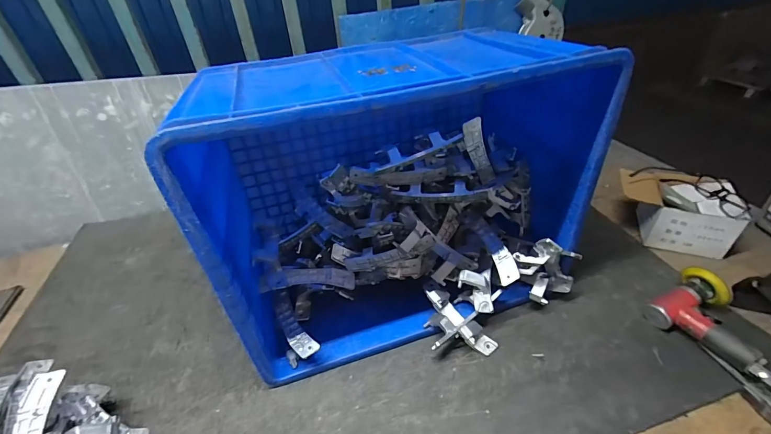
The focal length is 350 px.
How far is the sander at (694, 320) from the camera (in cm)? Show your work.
Opposite edges: (651, 300), (763, 357)
Physical size: about 19.4 cm
Apparent size = sqrt((763 - 651)^2 + (357 - 300)^2) = 126 px
Distance from the camera = focal length * physical size / apparent size = 350 * 19.4 / 126 = 53.9 cm
